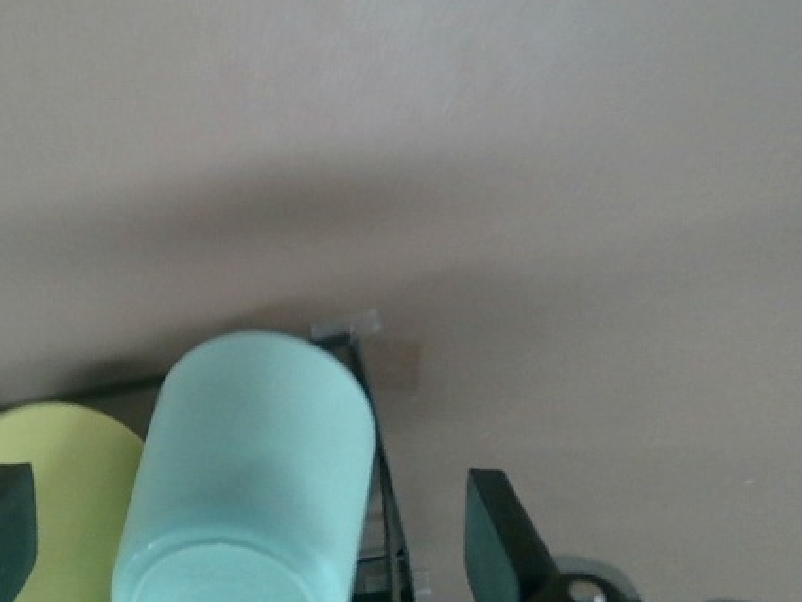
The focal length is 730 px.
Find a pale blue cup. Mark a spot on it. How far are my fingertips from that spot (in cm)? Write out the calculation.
Where the fingertips would meet: at (257, 485), depth ≈ 16.4 cm
Pale blue cup: at (244, 527), depth ≈ 18.3 cm
Ahead = object depth - fingertip depth = 18.3 - 16.4 = 1.9 cm
Right of the fingertips ≈ -0.4 cm
Down from the fingertips ≈ 1.7 cm
Distance = √(ahead² + right² + down²) = √(1.9² + (-0.4)² + 1.7²) = 2.6 cm
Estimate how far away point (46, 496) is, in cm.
23.0
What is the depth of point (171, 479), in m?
0.199
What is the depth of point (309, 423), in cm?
22.2
